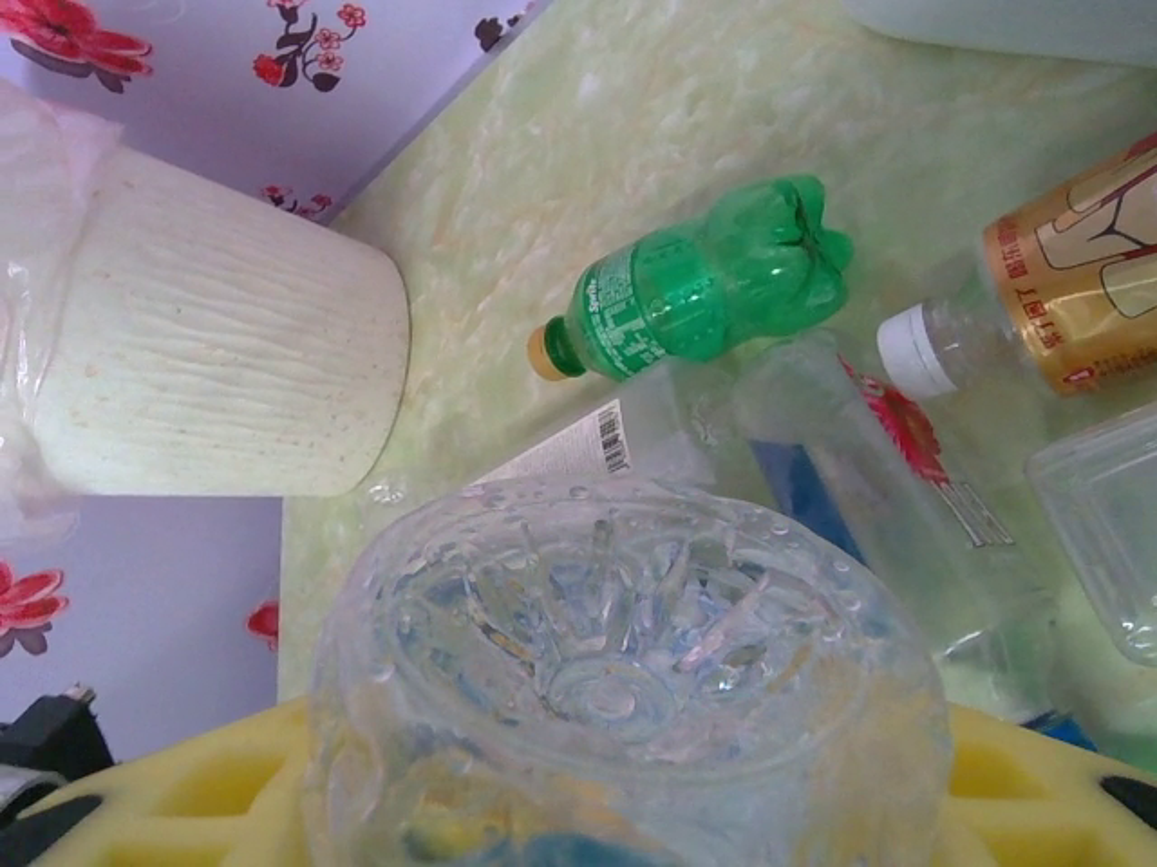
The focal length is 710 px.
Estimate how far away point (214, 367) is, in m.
0.398
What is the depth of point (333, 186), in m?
0.689
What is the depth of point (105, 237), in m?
0.332
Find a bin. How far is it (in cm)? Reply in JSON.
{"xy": [199, 360], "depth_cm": 38.8}
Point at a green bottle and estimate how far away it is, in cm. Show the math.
Pixel: (704, 280)
Opposite edges: (678, 224), (717, 354)
Span in the image = sqrt((717 - 678)^2 + (354 - 224)^2) = 136 px
Actual span ≈ 5.5 cm
Distance = focal length * actual span / span in the image = 710 * 5.5 / 136 = 28.7 cm
